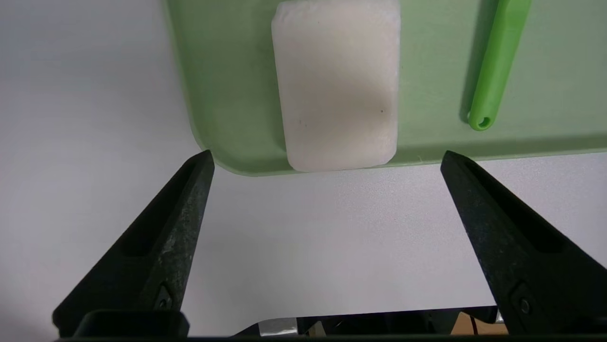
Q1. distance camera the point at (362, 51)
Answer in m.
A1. 0.142

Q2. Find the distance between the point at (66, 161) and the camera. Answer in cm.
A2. 19.8

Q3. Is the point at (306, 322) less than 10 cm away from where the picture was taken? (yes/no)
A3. no

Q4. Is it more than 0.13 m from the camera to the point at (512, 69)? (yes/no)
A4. yes

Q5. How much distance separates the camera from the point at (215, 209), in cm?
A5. 21.4

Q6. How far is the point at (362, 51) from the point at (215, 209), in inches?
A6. 5.6

